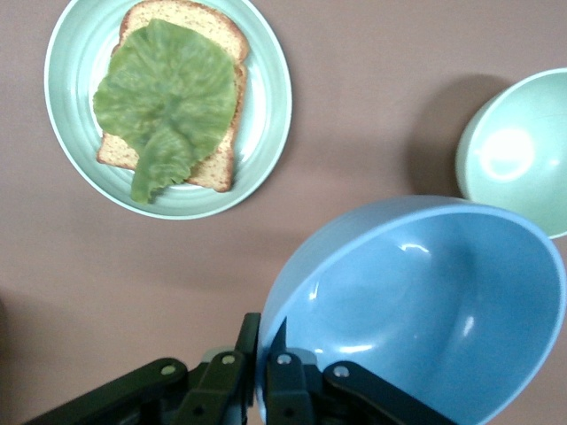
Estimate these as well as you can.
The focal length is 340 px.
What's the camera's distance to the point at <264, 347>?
0.124 metres

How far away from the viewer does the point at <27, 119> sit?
0.303 metres

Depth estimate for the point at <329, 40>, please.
0.293 metres

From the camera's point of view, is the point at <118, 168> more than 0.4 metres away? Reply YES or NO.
NO

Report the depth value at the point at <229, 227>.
0.334 metres

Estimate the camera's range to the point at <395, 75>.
0.302 metres

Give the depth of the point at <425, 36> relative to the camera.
0.294 metres

